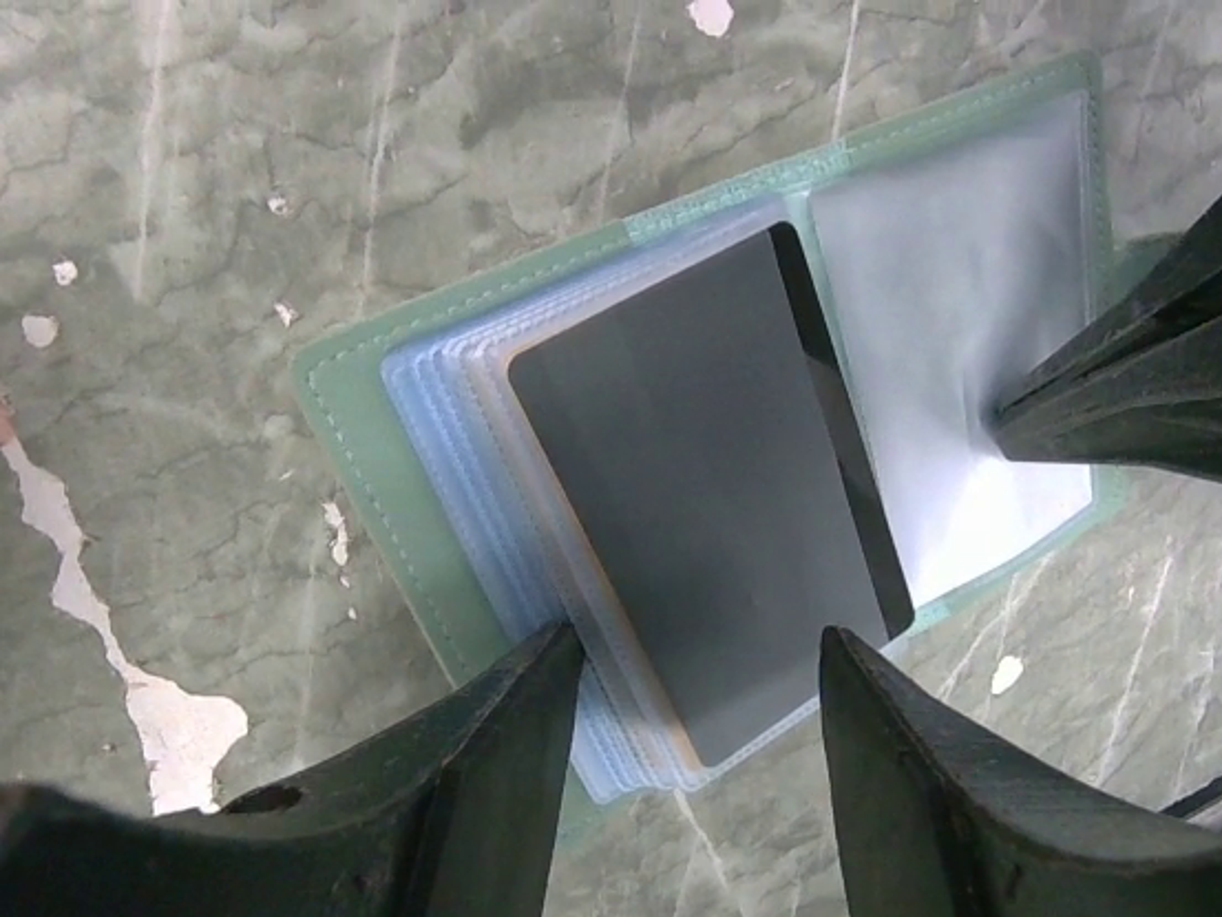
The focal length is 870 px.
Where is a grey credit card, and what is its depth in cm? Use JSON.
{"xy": [690, 414], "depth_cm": 14.8}
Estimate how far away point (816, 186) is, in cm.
15.7
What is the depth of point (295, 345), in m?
0.13
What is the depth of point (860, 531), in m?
0.17
